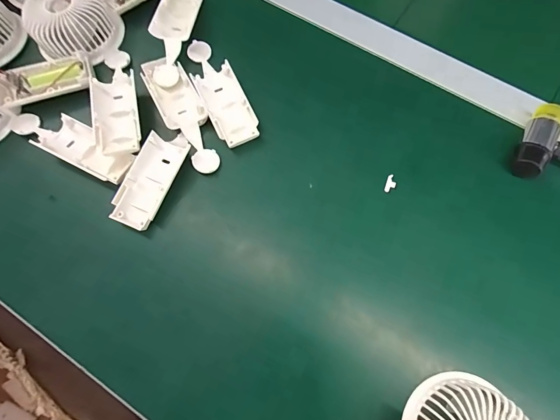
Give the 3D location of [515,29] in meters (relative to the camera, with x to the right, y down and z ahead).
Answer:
(0.469, -0.359, 0.646)

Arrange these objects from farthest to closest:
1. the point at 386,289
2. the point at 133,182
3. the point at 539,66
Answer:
the point at 539,66 → the point at 386,289 → the point at 133,182

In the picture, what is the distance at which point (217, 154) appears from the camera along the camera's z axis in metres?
0.327

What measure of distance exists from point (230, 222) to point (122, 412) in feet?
0.959

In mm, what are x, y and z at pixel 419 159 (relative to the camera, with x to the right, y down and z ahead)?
(179, -64, 425)

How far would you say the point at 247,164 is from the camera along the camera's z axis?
340mm

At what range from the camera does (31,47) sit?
14.68 inches

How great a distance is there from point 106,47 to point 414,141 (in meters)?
0.362

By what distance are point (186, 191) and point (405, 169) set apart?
10.68 inches

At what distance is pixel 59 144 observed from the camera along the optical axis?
0.336m

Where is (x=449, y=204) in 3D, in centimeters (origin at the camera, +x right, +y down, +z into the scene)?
(21.7, -0.6, 42.1)

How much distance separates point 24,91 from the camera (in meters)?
0.339

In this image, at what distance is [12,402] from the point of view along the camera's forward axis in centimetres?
73.0

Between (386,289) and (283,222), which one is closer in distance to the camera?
(283,222)

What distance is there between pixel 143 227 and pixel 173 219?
0.027 meters

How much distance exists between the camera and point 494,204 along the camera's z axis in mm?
405

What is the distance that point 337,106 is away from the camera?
15.51 inches

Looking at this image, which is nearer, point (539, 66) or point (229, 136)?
point (229, 136)

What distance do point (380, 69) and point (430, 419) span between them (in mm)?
357

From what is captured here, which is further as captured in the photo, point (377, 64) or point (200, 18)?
point (377, 64)

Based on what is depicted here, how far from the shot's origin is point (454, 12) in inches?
26.20

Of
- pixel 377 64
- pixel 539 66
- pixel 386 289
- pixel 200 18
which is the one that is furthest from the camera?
pixel 539 66

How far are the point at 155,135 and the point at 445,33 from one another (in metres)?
0.666
